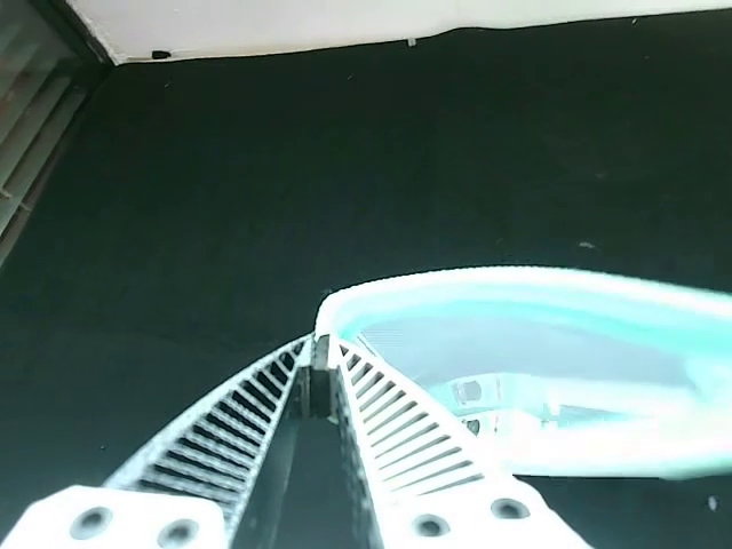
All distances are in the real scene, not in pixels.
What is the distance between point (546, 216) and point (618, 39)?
18.5 centimetres

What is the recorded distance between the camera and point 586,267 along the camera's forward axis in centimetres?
37.1

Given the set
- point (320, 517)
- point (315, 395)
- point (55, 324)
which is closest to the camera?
point (315, 395)

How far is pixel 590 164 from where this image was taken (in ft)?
1.35

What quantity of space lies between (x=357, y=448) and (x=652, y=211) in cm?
36.4

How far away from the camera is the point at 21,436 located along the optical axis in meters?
0.42

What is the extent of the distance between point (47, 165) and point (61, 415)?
279mm

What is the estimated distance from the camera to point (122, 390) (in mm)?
419

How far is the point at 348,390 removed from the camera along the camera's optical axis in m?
0.11

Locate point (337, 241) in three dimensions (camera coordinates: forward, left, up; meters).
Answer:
(0.437, 0.024, 0.027)

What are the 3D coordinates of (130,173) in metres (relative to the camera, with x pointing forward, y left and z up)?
(0.523, 0.237, 0.102)

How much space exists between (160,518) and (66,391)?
1.395 ft

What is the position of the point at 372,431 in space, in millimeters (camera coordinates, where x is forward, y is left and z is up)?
(100, -1, -30)

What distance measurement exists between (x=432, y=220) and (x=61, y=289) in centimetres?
34.3

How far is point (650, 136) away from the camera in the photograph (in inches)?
16.19

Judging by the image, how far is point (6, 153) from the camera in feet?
1.74

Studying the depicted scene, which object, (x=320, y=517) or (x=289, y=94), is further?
(x=289, y=94)

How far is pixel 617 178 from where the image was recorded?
401 millimetres

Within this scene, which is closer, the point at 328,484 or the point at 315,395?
the point at 315,395

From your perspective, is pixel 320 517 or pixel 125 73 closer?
pixel 320 517

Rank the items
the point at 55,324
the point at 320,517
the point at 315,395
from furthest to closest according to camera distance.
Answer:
the point at 55,324
the point at 320,517
the point at 315,395

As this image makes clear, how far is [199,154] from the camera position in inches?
20.30

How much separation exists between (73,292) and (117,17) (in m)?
0.33
